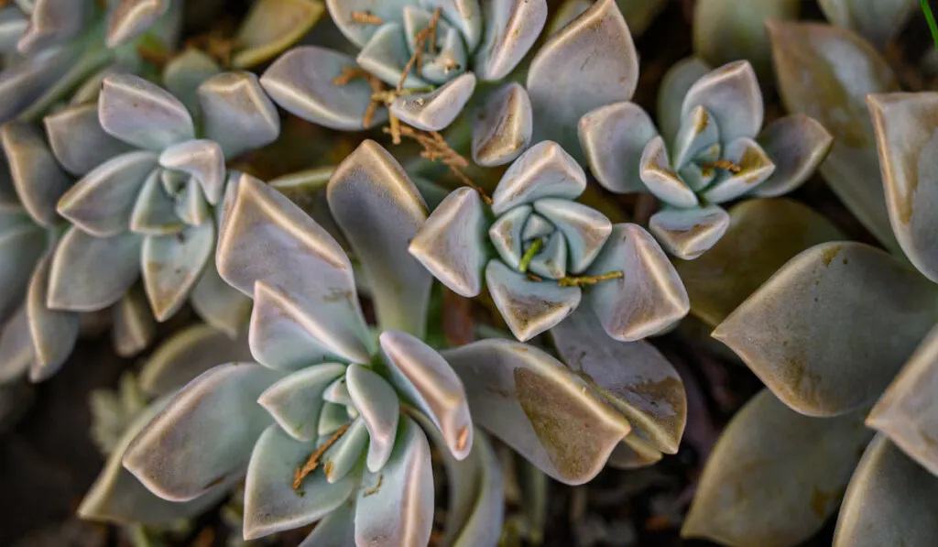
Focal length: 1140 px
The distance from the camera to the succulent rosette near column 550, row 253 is 250 mm.
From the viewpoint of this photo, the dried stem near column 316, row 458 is 251 mm away.
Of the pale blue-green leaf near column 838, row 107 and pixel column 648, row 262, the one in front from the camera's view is pixel column 648, row 262.
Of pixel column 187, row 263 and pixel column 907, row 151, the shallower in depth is pixel column 907, row 151.
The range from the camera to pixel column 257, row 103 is 258 mm.
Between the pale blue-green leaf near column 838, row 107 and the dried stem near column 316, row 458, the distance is 147 mm.
